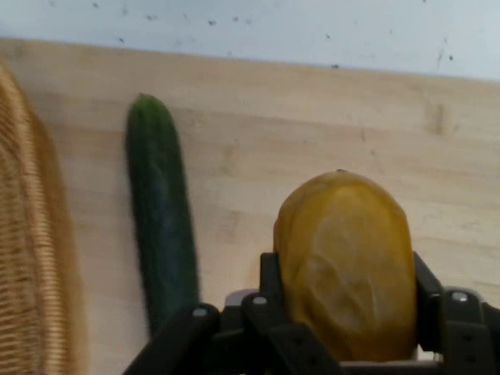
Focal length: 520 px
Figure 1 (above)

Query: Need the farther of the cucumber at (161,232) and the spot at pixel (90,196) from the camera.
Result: The spot at pixel (90,196)
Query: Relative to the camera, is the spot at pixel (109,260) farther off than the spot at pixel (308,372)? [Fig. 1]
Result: Yes
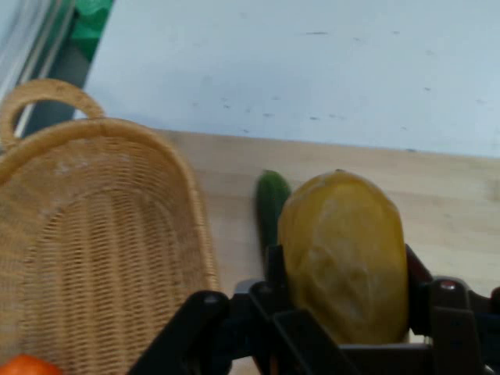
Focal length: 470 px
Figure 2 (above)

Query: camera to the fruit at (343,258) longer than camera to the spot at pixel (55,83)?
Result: No
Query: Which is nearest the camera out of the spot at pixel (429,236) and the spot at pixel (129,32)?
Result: The spot at pixel (429,236)
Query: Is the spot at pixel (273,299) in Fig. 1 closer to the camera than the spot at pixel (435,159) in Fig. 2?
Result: Yes
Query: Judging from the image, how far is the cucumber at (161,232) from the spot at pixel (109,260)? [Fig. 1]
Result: About 5.8 centimeters
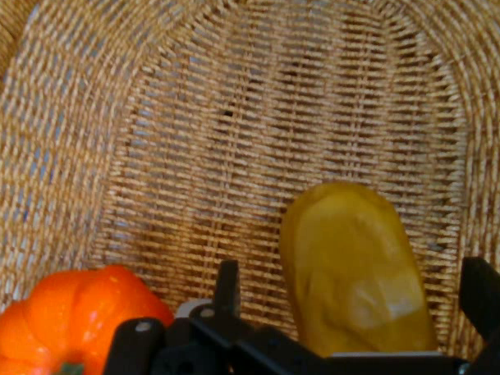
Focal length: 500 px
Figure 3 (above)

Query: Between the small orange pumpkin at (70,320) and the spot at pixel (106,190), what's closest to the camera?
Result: The small orange pumpkin at (70,320)
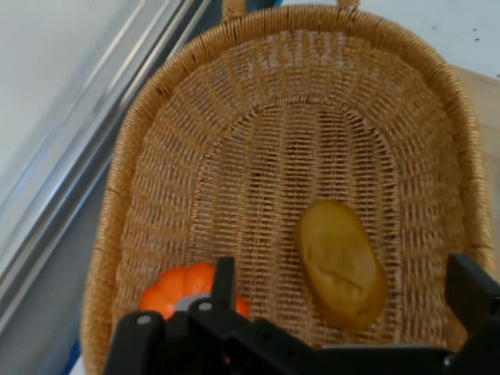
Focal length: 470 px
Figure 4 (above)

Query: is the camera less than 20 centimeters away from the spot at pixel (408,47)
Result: No
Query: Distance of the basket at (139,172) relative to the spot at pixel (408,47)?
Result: About 23.3 centimeters
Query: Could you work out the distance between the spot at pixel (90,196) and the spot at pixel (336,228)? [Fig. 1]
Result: About 26.8 centimeters
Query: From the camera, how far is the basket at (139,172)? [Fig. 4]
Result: About 39.3 centimeters
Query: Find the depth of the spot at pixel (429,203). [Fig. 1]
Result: About 34.9 centimeters
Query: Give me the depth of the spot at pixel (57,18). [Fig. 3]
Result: About 24.0 centimeters
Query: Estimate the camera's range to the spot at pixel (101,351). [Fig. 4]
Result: About 32.9 centimeters
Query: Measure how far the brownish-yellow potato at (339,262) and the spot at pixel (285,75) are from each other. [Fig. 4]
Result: About 18.5 centimeters
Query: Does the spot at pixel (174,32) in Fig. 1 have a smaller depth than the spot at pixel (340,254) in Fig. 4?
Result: No
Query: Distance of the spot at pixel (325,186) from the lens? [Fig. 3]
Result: About 21.2 centimeters
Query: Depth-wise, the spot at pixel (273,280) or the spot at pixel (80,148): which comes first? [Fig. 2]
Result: The spot at pixel (273,280)
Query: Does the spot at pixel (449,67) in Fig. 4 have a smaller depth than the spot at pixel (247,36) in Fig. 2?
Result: Yes
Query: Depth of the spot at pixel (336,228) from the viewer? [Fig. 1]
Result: About 15.3 centimeters
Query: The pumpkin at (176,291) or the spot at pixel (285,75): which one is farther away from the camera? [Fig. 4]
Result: The spot at pixel (285,75)
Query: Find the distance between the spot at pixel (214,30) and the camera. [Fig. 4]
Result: About 39.8 centimeters
